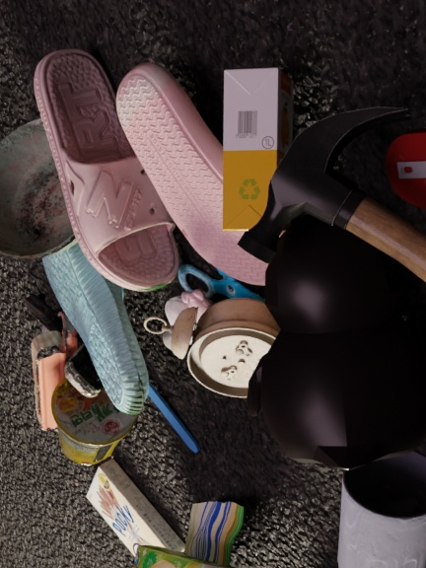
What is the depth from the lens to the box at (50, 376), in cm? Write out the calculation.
Opposite edges: (68, 321), (39, 425)
Physical size across the line of sight: about 12.6 cm
Size in the image = sqrt((68 - 39)^2 + (425 - 321)^2) = 108 px
Focal length: about 900 px
Distance = focal length * physical size / size in the image = 900 * 12.6 / 108 = 105.0 cm
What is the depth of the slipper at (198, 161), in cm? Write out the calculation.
Opposite edges: (136, 66), (259, 285)
Physical size across the line of sight: about 21.5 cm
Size in the image = sqrt((259 - 136)^2 + (285 - 66)^2) = 251 px
Distance = focal length * physical size / size in the image = 900 * 21.5 / 251 = 77.1 cm
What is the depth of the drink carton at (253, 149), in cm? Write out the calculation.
Opposite edges: (249, 68), (249, 229)
Physical size across the line of sight: about 12.1 cm
Size in the image = 229 - 68 = 161 px
Distance = focal length * physical size / size in the image = 900 * 12.1 / 161 = 67.6 cm
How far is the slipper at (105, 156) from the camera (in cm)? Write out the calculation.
Opposite edges: (45, 55), (152, 290)
Physical size across the line of sight: about 23.8 cm
Size in the image = sqrt((152 - 45)^2 + (290 - 55)^2) = 258 px
Distance = focal length * physical size / size in the image = 900 * 23.8 / 258 = 83.0 cm
